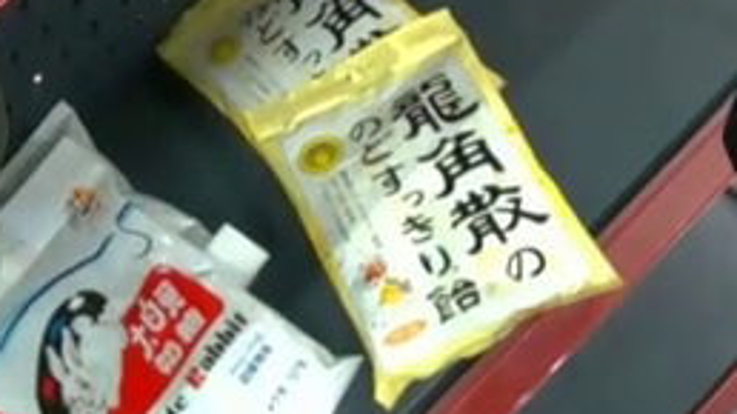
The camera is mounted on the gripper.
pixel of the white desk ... not found
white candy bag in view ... yes
